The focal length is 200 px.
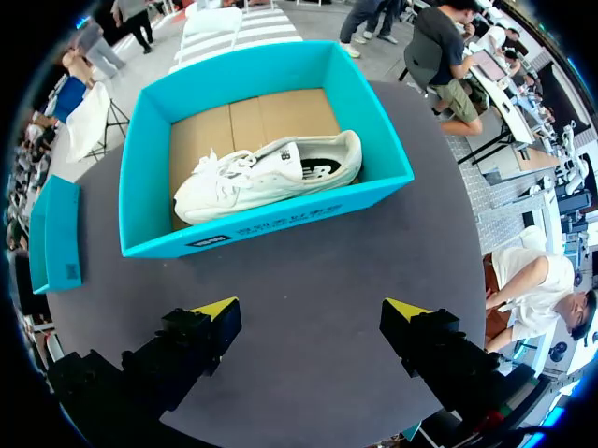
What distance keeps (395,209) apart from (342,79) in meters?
0.265

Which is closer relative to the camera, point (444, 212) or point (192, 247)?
point (192, 247)

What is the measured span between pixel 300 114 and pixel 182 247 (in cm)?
32.1

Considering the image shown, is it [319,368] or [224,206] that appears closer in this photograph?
[224,206]

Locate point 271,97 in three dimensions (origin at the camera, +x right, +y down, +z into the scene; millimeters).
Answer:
(-62, -270, 357)

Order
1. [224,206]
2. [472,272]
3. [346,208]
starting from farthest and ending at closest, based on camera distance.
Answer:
[472,272], [346,208], [224,206]

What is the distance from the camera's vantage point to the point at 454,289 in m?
0.326

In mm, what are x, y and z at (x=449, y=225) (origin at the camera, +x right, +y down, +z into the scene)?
(336, 1, 348)

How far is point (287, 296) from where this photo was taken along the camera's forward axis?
309 millimetres

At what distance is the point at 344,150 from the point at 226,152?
21.5 cm

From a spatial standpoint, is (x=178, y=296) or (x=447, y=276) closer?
(x=178, y=296)

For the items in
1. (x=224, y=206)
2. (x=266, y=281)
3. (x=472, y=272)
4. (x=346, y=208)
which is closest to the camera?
(x=224, y=206)

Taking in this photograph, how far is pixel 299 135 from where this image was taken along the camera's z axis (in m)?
0.348

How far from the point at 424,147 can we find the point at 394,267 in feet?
0.974

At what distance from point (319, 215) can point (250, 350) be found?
0.860ft

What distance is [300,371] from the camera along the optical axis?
0.940 ft

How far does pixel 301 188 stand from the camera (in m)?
0.235

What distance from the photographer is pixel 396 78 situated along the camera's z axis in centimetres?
142.5

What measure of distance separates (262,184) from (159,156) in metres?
0.245

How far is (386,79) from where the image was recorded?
140.7 cm

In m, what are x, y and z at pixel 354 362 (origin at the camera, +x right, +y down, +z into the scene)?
(0.100, 0.261, 0.294)

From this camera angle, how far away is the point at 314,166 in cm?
29.4

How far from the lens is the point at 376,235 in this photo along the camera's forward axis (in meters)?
0.333
